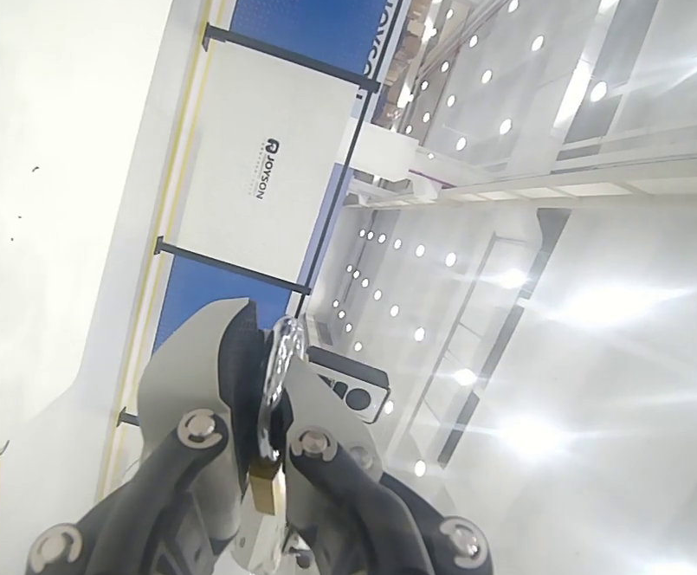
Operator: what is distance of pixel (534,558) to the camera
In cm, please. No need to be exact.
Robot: 437
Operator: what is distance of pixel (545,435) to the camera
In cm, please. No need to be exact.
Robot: 462
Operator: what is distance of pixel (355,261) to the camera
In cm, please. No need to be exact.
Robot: 745
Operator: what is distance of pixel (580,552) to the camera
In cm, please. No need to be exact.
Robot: 407
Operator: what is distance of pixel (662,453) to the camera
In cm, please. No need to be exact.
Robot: 382
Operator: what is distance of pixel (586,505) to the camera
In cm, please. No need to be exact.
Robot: 416
